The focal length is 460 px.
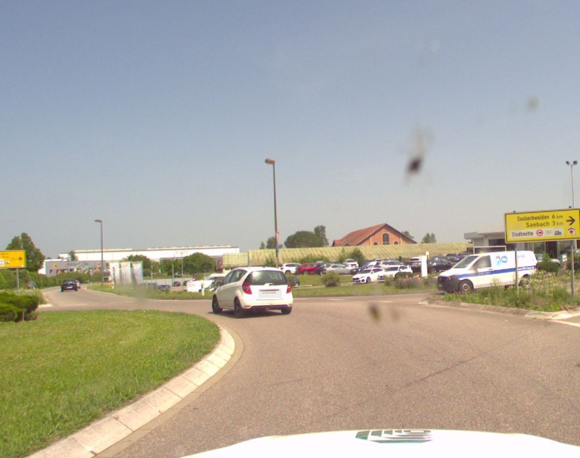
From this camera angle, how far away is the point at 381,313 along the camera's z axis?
44.8ft

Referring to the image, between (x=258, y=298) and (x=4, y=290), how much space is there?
25.0 feet

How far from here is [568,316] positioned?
10358 mm

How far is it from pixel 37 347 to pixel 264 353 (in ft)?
12.7

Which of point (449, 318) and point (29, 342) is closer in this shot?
point (29, 342)

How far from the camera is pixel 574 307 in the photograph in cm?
1112

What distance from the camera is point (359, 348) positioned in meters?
7.92

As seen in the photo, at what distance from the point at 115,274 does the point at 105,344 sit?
3075 inches

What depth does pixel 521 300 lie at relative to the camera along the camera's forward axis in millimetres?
12798

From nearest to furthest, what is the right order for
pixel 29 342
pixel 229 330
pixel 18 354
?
pixel 18 354
pixel 29 342
pixel 229 330

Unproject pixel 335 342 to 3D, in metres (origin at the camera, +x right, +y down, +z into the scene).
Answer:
(0.90, 2.12, 8.60)

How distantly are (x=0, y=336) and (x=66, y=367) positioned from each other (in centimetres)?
516

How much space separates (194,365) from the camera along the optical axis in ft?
21.6

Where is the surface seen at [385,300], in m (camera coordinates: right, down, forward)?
(4.08, 2.95, 18.83)

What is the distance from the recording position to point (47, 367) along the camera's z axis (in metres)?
7.05

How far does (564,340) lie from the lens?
7532mm

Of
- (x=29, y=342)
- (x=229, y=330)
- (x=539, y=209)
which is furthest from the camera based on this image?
(x=539, y=209)

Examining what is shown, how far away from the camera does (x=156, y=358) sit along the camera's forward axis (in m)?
7.23

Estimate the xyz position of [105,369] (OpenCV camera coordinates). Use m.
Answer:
(-2.32, 1.84, 6.64)

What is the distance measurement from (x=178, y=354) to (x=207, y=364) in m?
0.89

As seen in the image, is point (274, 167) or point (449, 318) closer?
point (449, 318)

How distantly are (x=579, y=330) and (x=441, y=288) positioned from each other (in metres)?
12.3

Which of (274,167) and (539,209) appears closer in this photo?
(539,209)
